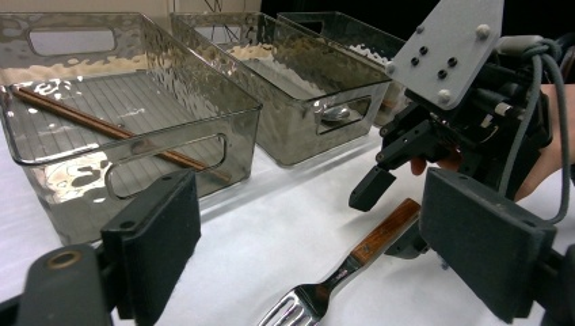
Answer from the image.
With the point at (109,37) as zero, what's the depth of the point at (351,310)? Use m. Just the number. -0.165
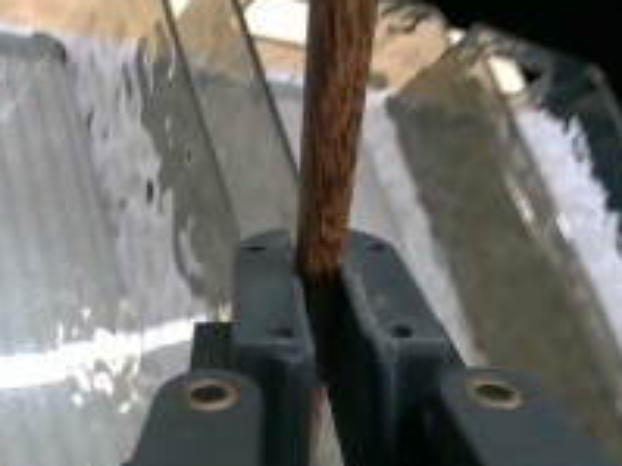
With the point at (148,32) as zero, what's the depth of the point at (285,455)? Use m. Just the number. -0.164
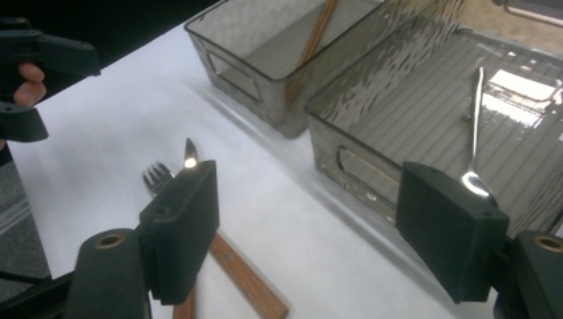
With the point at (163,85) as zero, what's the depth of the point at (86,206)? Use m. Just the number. -0.089
